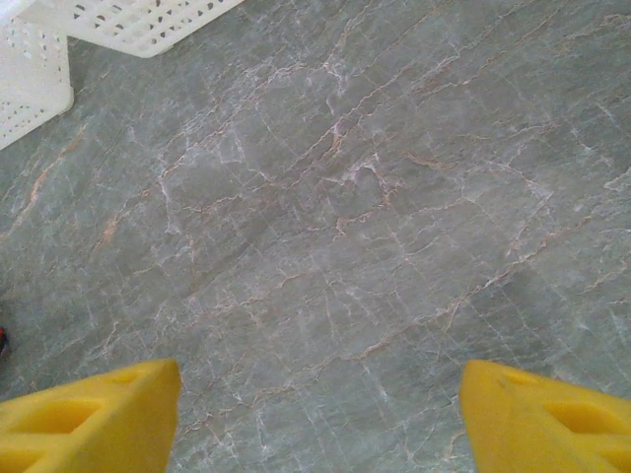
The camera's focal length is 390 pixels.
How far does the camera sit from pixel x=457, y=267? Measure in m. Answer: Estimated at 0.191 meters.
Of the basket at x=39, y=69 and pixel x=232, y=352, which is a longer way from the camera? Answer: The basket at x=39, y=69 is deeper.
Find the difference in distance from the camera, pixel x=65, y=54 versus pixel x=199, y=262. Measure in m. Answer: Roughly 0.085 meters.
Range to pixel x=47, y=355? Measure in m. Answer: That's 0.307 meters.
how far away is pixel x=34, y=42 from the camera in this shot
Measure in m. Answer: Roughly 0.303 meters.
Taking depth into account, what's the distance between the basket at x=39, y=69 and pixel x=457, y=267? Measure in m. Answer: My estimate is 0.346 meters.
